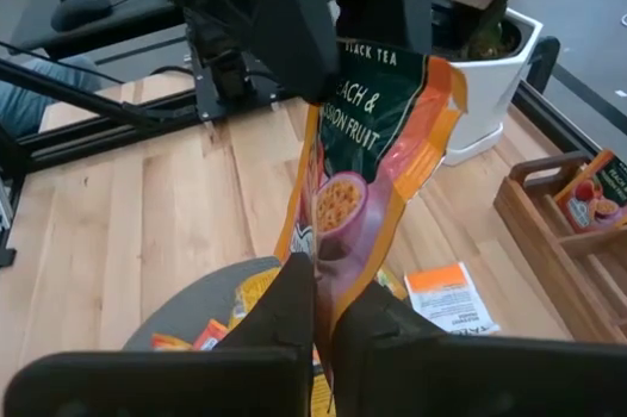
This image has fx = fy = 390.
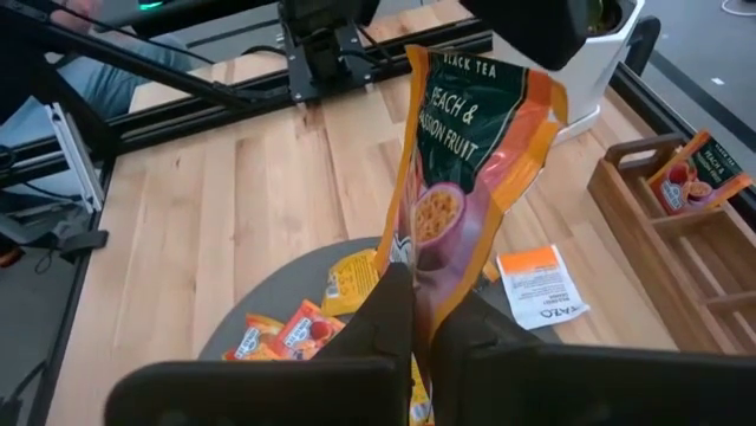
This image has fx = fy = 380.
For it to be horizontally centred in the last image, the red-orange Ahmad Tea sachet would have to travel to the left.
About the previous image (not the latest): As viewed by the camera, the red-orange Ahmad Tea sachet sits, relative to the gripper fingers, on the right.
